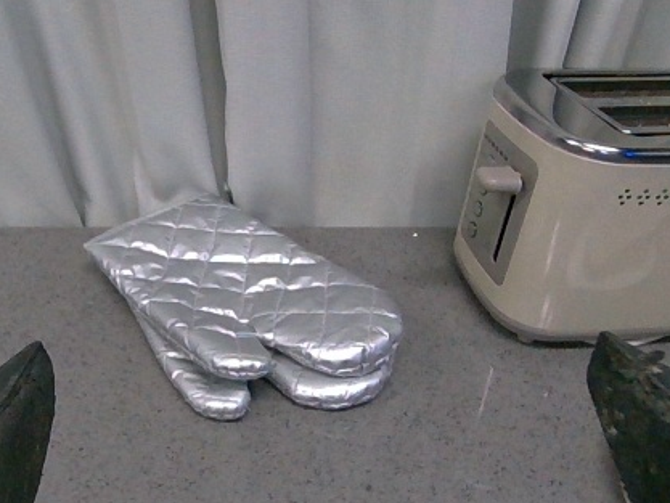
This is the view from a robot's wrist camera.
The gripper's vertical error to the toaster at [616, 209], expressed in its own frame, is 0.137 m down.
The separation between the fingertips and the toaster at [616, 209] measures 0.420 m.
